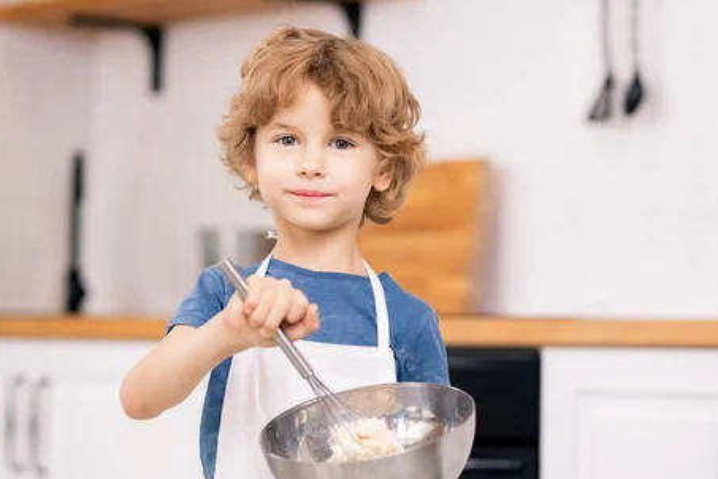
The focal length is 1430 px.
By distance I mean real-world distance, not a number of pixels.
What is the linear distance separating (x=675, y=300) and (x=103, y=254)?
1.44 m

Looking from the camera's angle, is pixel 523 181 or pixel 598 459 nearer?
pixel 598 459

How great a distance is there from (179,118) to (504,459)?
132 cm

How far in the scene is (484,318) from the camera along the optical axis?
2242mm

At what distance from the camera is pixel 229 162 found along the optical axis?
1.39 metres

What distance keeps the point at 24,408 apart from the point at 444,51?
104 cm

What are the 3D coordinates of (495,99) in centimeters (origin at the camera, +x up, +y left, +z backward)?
(26, -25, -262)

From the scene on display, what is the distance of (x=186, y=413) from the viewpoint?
2452 millimetres

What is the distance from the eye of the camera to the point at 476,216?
2515 mm

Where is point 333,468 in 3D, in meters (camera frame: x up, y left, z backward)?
(-0.17, 0.02, -1.08)

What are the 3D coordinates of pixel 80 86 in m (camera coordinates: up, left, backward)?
(0.35, 0.64, -3.29)

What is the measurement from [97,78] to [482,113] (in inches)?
42.6

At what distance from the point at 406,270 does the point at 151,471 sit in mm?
572

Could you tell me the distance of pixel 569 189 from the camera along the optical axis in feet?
8.27

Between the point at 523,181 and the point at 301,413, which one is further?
the point at 523,181

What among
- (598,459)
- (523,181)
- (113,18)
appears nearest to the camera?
(598,459)

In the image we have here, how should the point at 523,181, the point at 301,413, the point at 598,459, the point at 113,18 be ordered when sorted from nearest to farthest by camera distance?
1. the point at 301,413
2. the point at 598,459
3. the point at 523,181
4. the point at 113,18

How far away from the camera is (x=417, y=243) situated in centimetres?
255

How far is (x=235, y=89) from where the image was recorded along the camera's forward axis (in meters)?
3.02

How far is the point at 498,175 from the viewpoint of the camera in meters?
2.61

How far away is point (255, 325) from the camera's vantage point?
3.63 ft

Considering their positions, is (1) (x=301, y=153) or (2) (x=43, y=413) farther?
(2) (x=43, y=413)

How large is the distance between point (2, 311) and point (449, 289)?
112 cm
